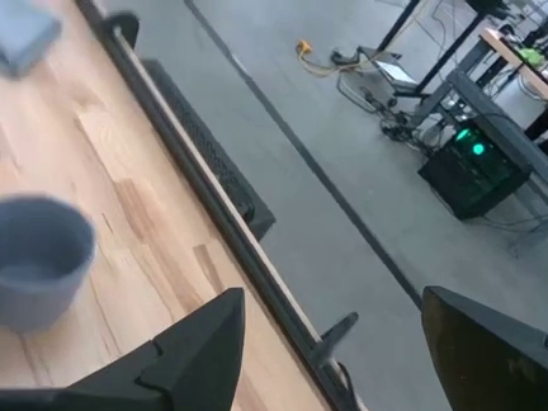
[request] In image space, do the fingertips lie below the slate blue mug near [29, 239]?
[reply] Yes
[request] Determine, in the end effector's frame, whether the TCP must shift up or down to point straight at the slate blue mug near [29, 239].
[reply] Down
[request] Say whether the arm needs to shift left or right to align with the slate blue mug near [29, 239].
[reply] Left
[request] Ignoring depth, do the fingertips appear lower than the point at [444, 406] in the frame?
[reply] No
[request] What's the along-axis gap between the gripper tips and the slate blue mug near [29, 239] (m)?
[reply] 0.237m
